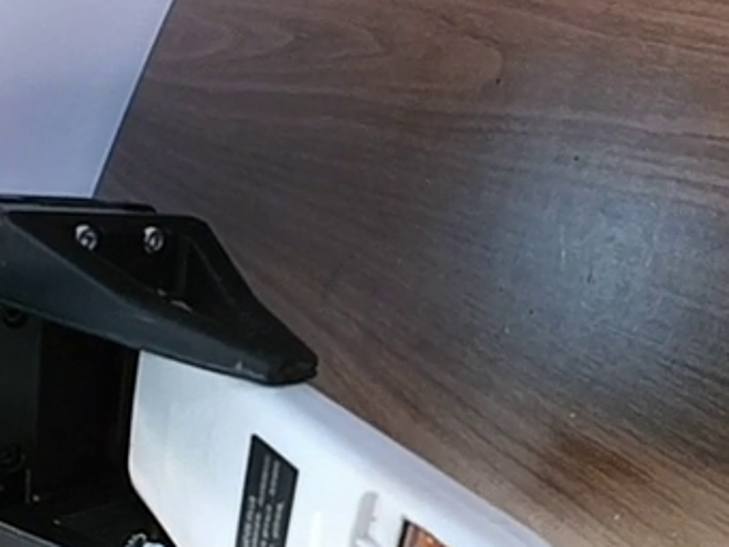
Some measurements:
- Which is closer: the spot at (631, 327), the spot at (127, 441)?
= spot at (127, 441)
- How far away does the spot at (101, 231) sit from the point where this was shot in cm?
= 16.8
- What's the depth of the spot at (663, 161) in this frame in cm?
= 24.9
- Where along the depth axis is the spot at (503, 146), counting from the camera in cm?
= 30.7
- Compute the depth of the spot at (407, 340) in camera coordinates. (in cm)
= 31.9
